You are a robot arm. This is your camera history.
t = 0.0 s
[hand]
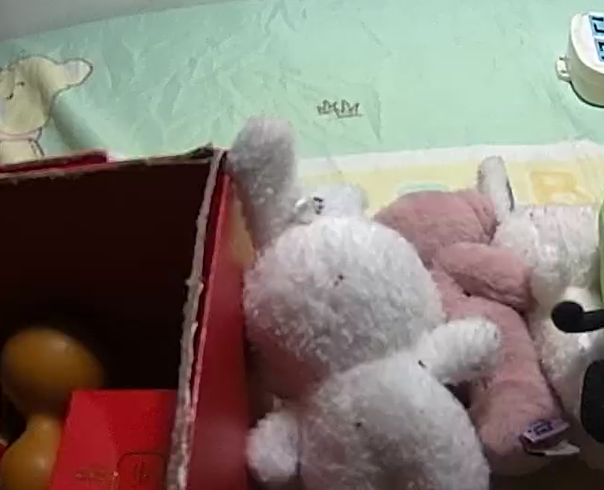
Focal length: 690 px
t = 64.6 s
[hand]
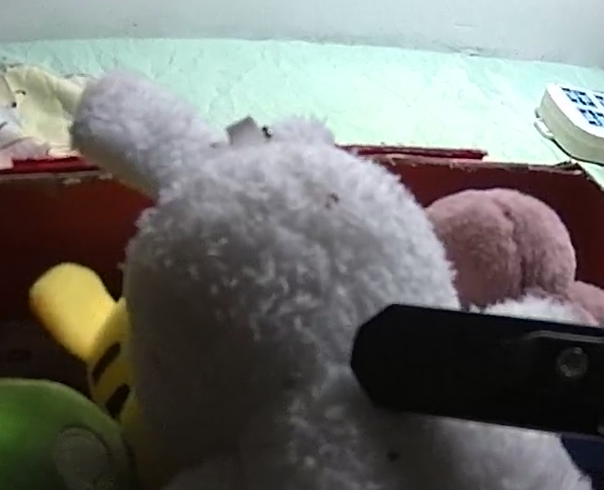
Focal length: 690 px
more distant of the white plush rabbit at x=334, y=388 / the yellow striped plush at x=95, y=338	The yellow striped plush
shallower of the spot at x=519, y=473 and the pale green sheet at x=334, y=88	The spot at x=519, y=473
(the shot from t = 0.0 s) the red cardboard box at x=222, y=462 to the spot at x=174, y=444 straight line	4.0 cm
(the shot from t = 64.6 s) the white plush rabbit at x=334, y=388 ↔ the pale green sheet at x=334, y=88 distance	49.7 cm
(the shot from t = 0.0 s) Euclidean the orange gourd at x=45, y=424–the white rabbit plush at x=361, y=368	15.3 cm
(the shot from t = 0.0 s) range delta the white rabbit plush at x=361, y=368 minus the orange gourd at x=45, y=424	-5.4 cm
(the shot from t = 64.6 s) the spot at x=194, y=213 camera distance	13.2 cm
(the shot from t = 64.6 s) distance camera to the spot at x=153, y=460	15.0 cm
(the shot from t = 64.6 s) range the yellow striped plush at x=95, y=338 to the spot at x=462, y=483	12.7 cm
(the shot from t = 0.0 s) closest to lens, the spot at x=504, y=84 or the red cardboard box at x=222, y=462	The red cardboard box at x=222, y=462
